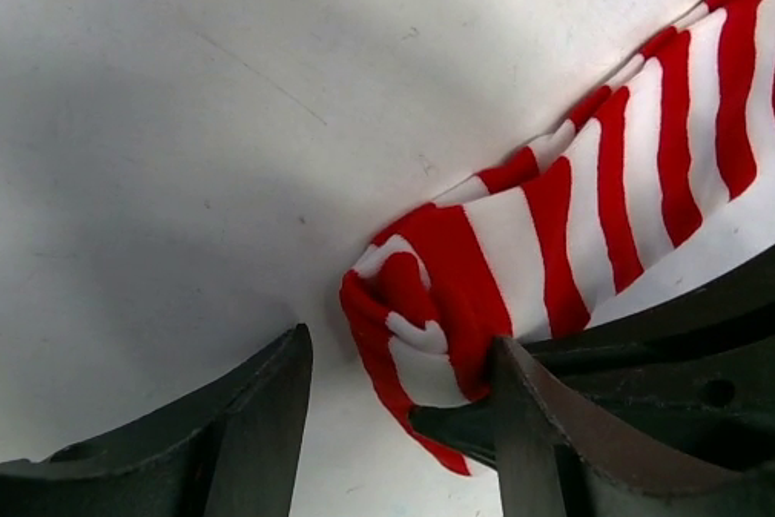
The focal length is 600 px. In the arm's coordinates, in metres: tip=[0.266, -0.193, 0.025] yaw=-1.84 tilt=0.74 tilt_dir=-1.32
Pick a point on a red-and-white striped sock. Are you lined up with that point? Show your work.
Red-and-white striped sock: pixel (514, 253)
Going straight down, the gripper lands at: (389, 336)
Offset right in the picture ≈ 0.041 m
Offset up in the picture ≈ 0.011 m
Picture right, in the arm's axes = (cos(yaw), sin(yaw)) = (cos(-1.84), sin(-1.84)) = (-0.266, -0.964)
Picture up, in the arm's axes = (-sin(yaw), cos(yaw)) = (0.964, -0.266)
Move = offset right × picture right + offset up × picture up = 0.041 × (-0.266, -0.964) + 0.011 × (0.964, -0.266) = (0.000, -0.042) m
New position = tip + move = (0.266, -0.193) + (0.000, -0.042) = (0.266, -0.235) m
Length of the move = √(0.000² + (-0.042)²) = 0.042 m
Lined up (within 0.02 m)? 0.042 ≥ 0.02, so no
